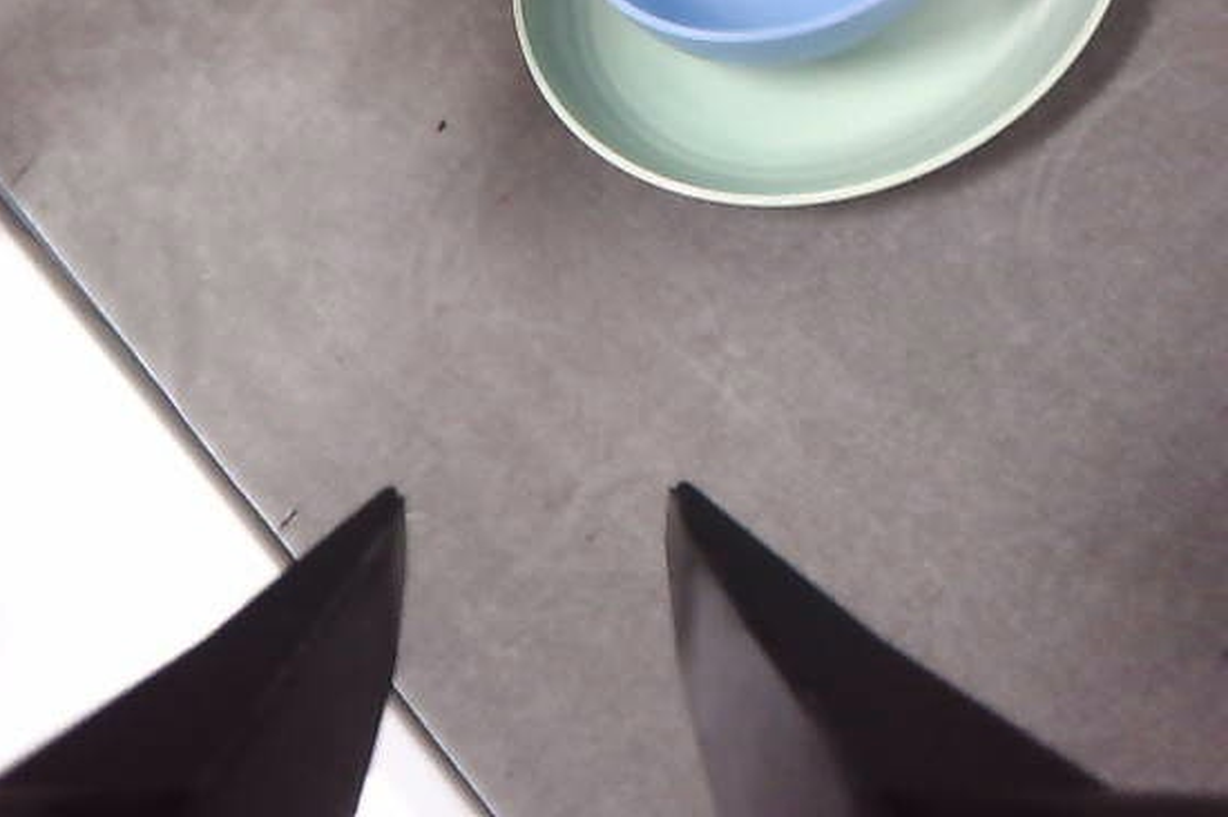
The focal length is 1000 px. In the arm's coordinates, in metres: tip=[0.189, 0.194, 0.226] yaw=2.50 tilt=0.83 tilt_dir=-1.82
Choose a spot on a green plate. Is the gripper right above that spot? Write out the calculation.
Green plate: pixel (867, 119)
Going straight down, the gripper lands at: (794, 618)
Error right in the image ≈ 0.039 m
Error up in the image ≈ 0.155 m
Image right, in the arm's axes = (cos(yaw), sin(yaw)) = (cos(2.50), sin(2.50)) = (-0.801, 0.598)
Image up, in the arm's axes = (-sin(yaw), cos(yaw)) = (-0.598, -0.801)
Move = error right × image right + error up × image up = 0.039 × (-0.801, 0.598) + 0.155 × (-0.598, -0.801) = (-0.124, -0.101) m
Target = tip + move = (0.189, 0.194) + (-0.124, -0.101) = (0.065, 0.093) m
Distance to move = √((-0.124)² + (-0.101)²) = 0.160 m
Lined up (within 0.02 m)? 0.160 ≥ 0.02, so no
